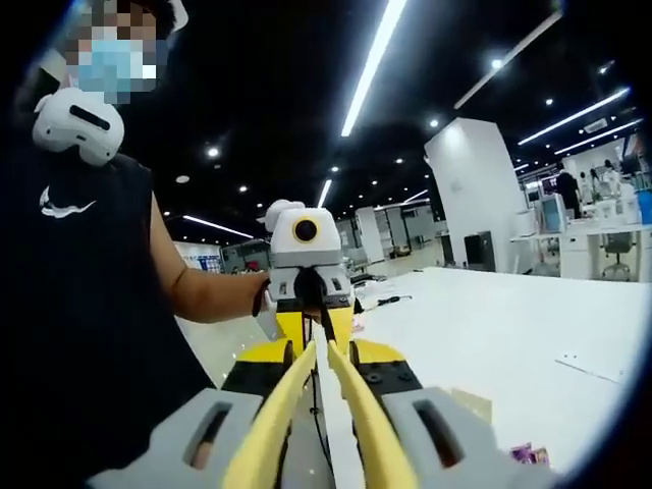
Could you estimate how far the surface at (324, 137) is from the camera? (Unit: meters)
2.93
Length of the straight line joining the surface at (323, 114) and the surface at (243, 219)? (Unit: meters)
3.92
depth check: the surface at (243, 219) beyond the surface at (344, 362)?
yes
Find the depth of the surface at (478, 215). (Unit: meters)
2.38
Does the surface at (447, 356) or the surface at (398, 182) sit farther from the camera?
surface at (398, 182)
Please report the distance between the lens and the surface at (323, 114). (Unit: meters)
2.41
